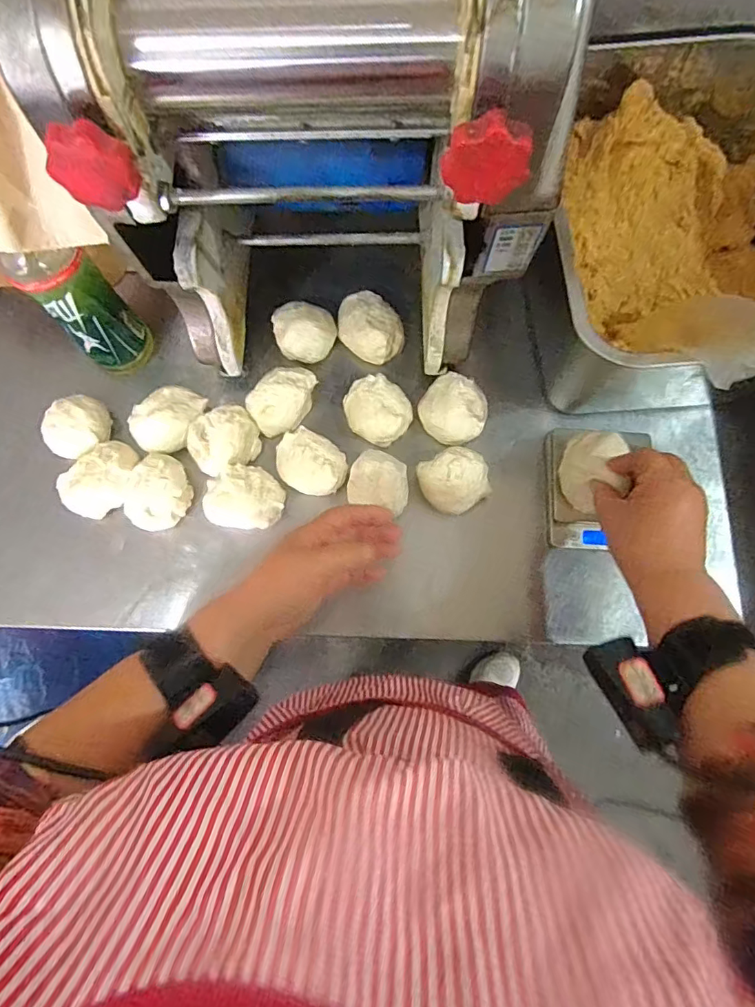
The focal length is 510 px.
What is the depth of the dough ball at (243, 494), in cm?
51.7
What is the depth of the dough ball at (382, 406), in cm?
54.2
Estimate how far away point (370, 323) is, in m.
0.551
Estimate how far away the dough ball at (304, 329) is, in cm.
56.8
